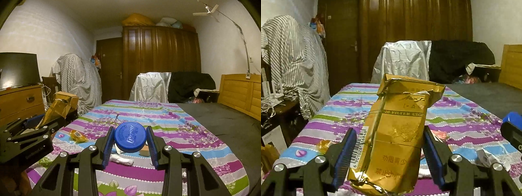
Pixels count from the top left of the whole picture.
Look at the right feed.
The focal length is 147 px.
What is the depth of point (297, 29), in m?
1.241
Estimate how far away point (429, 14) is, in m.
2.007
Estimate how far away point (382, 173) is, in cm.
8.6
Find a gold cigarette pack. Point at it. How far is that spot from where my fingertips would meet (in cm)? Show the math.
Where the fingertips would meet: pixel (389, 133), depth ≈ 13.1 cm
Gold cigarette pack: pixel (394, 140), depth ≈ 9.6 cm
Ahead = object depth - fingertip depth = 9.6 - 13.1 = -3.5 cm
Right of the fingertips ≈ 0.4 cm
Down from the fingertips ≈ -0.4 cm
Straight-line distance = √(ahead² + right² + down²) = √((-3.5)² + 0.4² + (-0.4)²) = 3.5 cm
